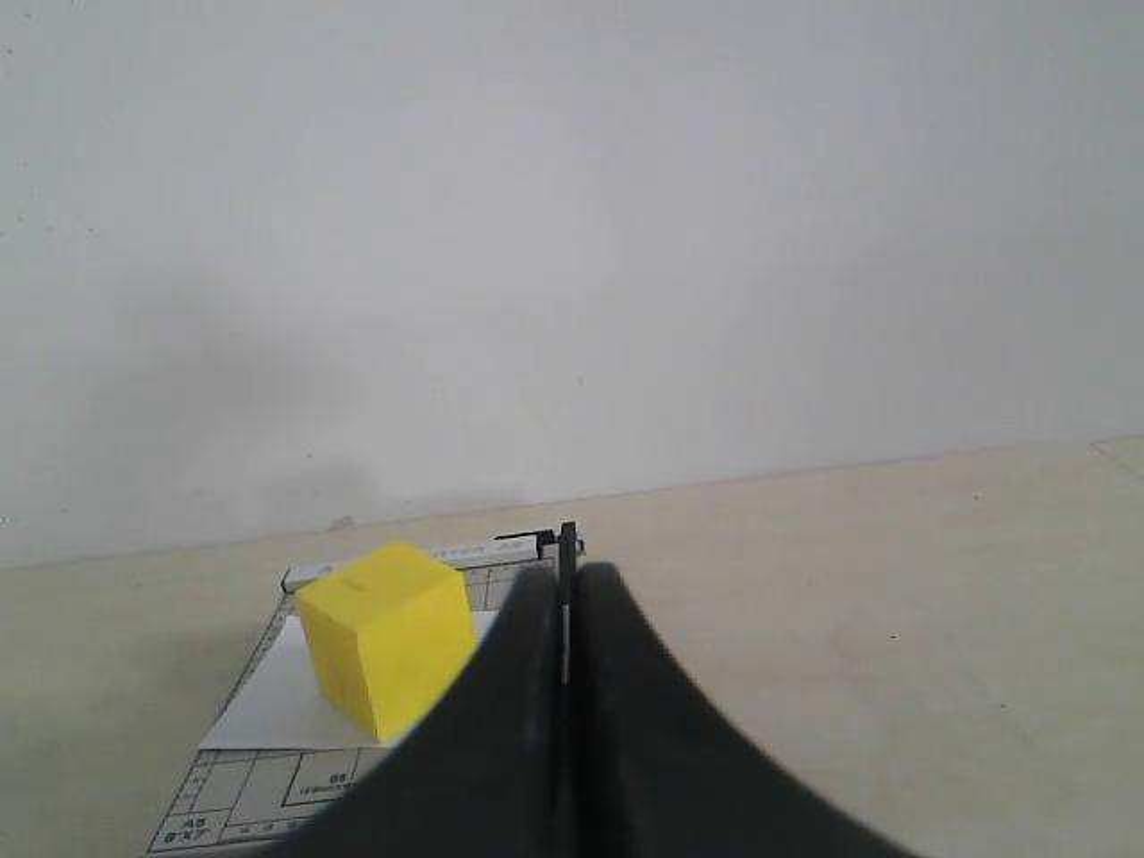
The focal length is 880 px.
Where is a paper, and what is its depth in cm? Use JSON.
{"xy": [279, 710], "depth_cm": 45.2}
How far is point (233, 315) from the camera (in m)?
0.669
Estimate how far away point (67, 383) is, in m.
0.690
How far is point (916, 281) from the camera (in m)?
0.664
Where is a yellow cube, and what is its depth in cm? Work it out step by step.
Position in the image: (390, 635)
Edges: (318, 678), (468, 602)
Apparent size = √((468 - 318)² + (678 - 602)²) = 168 px
Real size ≈ 8.4 cm
Distance = focal length × real size / apparent size = 880 × 8.4 / 168 = 44.0 cm
